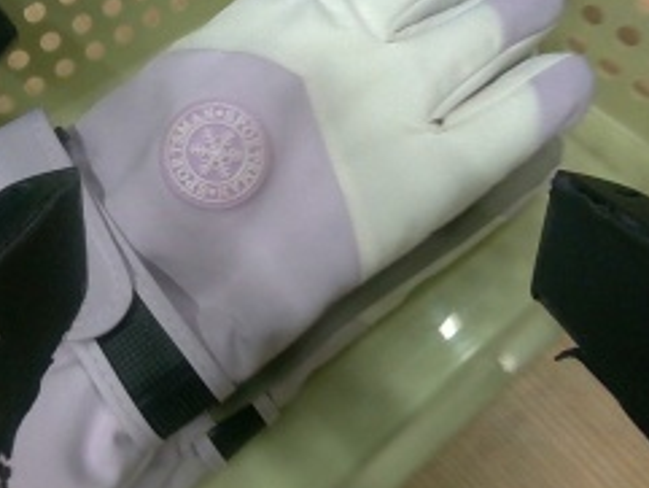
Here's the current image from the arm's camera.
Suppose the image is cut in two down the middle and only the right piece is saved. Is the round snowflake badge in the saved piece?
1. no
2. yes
1. no
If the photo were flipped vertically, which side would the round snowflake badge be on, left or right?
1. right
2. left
2. left
